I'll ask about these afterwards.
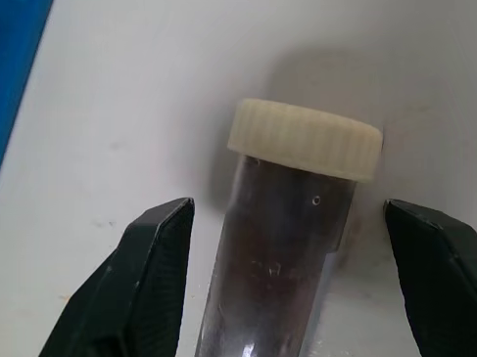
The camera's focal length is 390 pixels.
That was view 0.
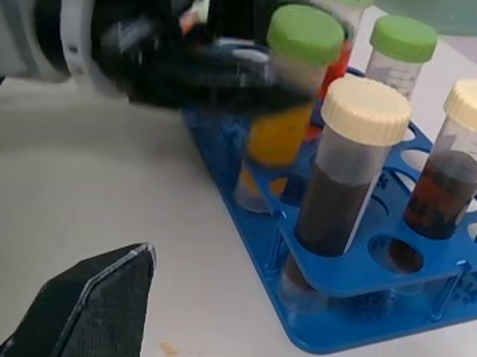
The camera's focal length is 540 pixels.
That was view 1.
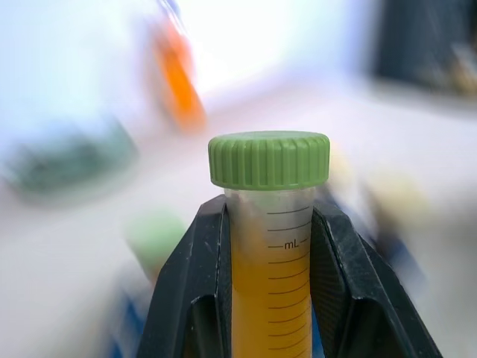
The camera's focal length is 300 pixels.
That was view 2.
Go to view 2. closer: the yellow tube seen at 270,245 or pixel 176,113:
the yellow tube seen at 270,245
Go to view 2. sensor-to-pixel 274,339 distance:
88 mm
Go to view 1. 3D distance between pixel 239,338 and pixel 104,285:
183 mm
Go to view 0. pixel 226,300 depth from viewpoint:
95 mm
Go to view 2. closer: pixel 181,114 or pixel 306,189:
pixel 306,189
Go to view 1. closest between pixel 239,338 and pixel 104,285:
pixel 104,285
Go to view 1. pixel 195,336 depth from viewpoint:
246 mm
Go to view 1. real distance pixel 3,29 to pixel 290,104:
146 mm
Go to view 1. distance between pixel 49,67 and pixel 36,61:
7 mm
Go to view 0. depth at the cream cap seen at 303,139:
82 mm
